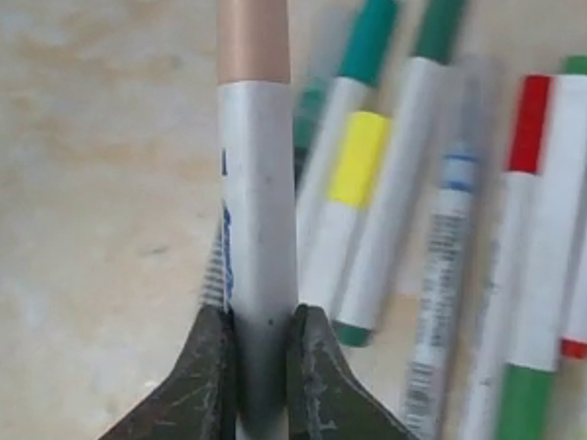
depth at the spot at column 26, row 427 = 31 cm
the spot at column 254, row 189 camera range = 14 cm
the spot at column 124, row 205 range from camera = 31 cm
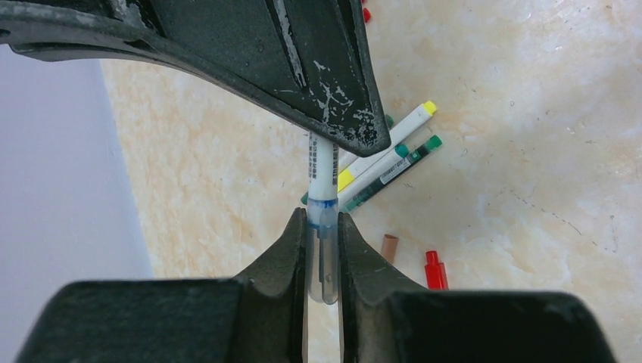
depth at the spot at column 518, row 206 = 23 cm
the spot at column 133, row 53 camera range = 9 cm
the spot at column 562, row 260 range from camera = 22 cm
